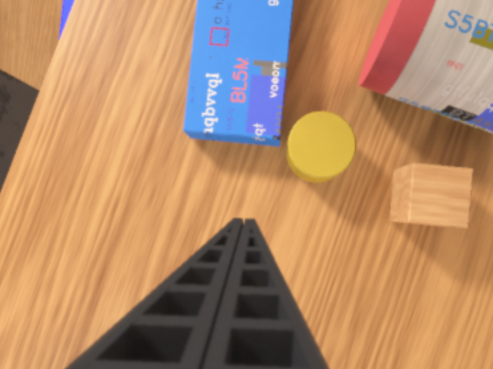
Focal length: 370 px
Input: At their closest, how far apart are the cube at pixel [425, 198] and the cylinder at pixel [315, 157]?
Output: 3cm.
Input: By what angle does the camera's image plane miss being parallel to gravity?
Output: 84°.
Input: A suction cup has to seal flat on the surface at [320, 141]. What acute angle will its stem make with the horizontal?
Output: 90°.
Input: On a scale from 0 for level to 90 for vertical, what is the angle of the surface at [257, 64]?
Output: 0°.
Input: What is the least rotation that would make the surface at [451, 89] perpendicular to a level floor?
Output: 29°.
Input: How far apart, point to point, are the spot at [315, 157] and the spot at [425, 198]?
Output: 6cm.
